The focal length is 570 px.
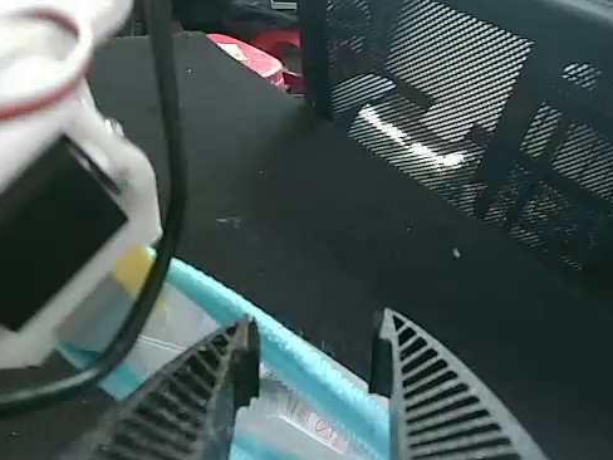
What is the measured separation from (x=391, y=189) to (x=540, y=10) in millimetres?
172

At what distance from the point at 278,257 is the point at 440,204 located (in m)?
0.159

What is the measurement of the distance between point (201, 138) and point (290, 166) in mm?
82

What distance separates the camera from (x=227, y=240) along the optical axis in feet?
1.329

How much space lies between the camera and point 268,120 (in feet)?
1.768

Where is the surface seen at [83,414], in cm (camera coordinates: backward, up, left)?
(-29.2, -9.4, 11.4)

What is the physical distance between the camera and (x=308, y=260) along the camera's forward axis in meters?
0.402

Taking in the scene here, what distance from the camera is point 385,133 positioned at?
1.765ft

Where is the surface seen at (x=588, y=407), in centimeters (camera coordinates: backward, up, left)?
(-34.4, -10.8, -17.1)

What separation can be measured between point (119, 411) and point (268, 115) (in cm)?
47.4

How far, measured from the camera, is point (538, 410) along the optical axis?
336 mm

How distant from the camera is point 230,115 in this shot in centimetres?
53.6

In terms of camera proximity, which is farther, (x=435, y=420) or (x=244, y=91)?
(x=244, y=91)

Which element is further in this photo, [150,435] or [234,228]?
[234,228]

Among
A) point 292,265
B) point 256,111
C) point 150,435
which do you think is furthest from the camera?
point 256,111

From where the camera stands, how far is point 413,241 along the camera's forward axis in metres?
0.435

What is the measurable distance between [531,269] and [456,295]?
0.254ft

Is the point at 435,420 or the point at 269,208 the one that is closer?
the point at 435,420

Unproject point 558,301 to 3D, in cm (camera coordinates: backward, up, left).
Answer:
(-41.1, -5.1, -18.2)

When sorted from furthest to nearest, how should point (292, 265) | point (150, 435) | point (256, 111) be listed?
point (256, 111) > point (292, 265) > point (150, 435)

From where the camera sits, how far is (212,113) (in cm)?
53.3

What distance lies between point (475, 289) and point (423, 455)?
1.103 feet

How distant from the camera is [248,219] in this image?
42.6cm
